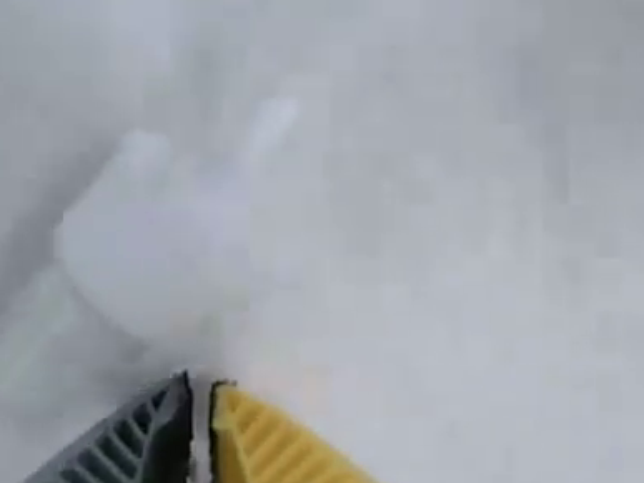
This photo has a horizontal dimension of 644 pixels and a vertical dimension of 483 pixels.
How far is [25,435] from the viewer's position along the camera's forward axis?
0.130m

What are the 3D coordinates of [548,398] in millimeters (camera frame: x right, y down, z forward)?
(40, 28, 135)

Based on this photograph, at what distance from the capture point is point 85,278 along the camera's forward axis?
0.121 m

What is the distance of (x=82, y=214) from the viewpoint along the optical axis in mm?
118

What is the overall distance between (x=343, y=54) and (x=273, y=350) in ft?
0.164

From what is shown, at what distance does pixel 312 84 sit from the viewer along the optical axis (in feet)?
0.376

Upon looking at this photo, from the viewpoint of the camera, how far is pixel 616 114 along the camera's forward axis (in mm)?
120

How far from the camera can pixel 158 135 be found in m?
0.116

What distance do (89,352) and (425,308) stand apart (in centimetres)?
5.8

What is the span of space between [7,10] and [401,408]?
0.298ft

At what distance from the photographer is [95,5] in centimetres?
10.9

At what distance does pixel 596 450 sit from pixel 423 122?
6.9 cm

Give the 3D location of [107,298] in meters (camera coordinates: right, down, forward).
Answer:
(-0.036, 0.010, 0.123)

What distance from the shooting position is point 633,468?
0.463 feet

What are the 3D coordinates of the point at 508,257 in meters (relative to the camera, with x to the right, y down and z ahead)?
(0.030, 0.003, 0.126)

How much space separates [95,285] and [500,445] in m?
0.077

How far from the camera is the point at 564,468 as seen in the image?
0.140 m

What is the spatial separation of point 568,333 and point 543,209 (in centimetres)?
2.3
